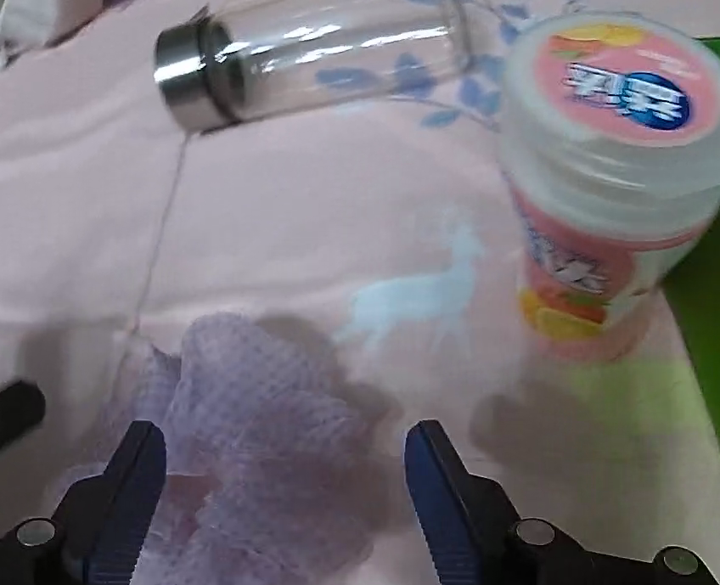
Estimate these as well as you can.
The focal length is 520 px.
pixel 364,128 range from camera:
26.0 cm
pixel 411,198 range from camera:
23.1 cm
pixel 247,113 range from camera:
27.9 cm
